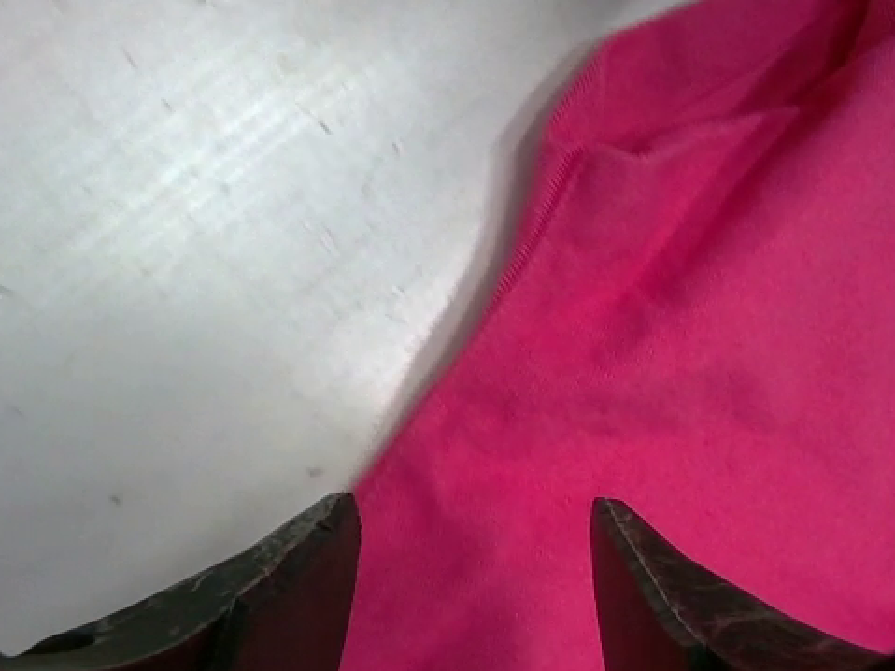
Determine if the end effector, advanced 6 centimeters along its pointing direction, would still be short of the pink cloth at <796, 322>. yes
